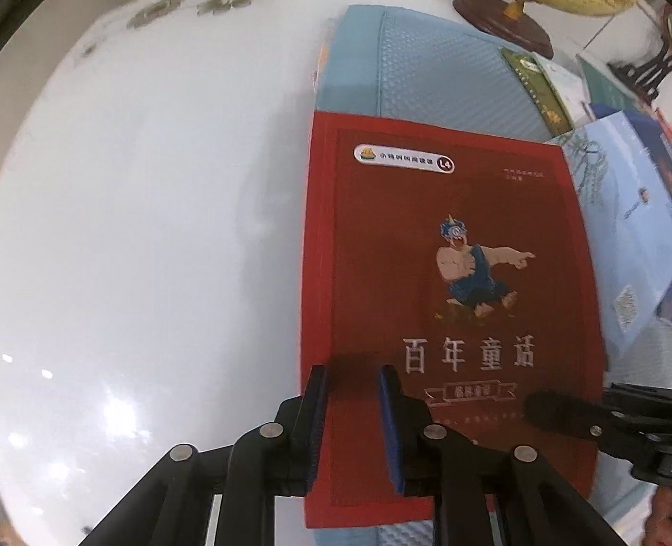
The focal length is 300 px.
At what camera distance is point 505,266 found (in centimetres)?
13.5

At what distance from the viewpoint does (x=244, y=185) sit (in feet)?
0.507

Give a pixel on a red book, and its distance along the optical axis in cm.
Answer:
[451,284], 13.2 cm

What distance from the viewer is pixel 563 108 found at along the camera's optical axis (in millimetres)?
174

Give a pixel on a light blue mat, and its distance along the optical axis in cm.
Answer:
[431,72], 17.6 cm

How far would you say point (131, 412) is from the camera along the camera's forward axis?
0.408 ft

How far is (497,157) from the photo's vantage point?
0.495 feet

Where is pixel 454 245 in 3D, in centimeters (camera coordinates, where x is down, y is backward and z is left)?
(-1.4, -13.7, -5.7)

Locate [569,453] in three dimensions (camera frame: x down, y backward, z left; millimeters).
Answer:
(100, -107, -133)

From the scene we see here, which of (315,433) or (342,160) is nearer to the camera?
(315,433)

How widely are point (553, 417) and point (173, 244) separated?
218mm

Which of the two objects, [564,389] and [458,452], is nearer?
[458,452]

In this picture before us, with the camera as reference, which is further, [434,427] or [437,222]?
[437,222]

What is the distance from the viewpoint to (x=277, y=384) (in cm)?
13.3

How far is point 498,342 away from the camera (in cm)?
12.6

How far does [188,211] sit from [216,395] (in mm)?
100

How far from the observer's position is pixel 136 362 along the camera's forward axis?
131 mm

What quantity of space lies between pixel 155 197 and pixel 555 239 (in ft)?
0.776

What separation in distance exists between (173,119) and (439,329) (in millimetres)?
213
